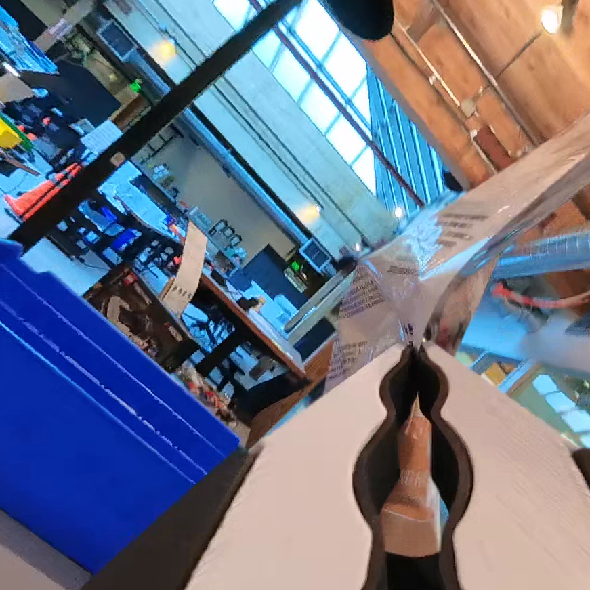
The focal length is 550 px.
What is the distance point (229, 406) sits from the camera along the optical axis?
2.623 metres

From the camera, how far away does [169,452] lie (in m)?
0.598

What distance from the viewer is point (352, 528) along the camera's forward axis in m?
0.075

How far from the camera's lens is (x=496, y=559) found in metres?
0.065

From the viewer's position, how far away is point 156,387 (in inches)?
24.02

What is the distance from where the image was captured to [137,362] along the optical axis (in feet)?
2.010

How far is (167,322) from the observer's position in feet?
6.129

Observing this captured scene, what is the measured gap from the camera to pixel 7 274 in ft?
1.980
